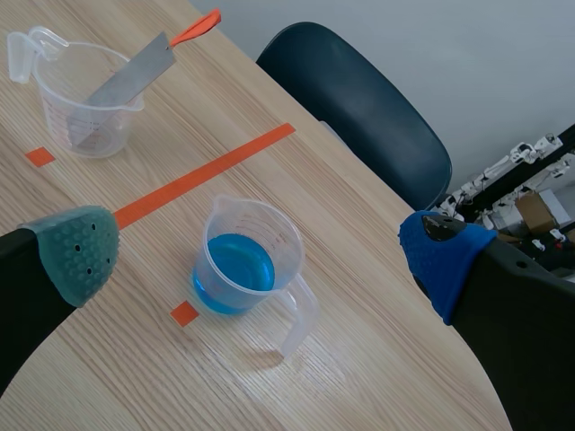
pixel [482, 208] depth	1789 millimeters
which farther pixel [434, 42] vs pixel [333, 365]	Pixel [434, 42]
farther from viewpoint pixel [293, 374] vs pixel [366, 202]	Pixel [366, 202]
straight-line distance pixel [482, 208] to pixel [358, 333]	1651 millimeters
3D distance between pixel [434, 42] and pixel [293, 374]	1246 millimeters
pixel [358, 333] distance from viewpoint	409 millimeters
